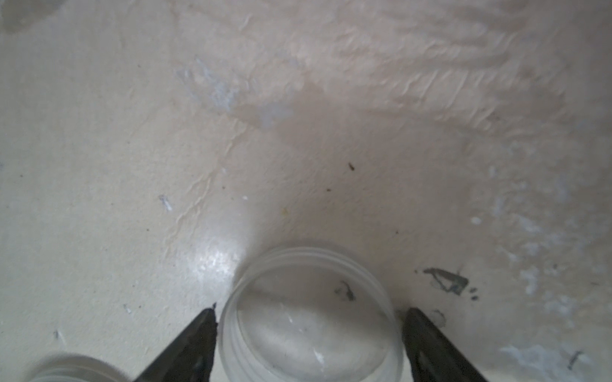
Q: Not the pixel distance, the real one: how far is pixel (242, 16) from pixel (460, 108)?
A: 3.1 inches
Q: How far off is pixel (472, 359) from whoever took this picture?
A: 3.9 inches
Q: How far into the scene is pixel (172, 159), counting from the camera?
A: 3.9 inches
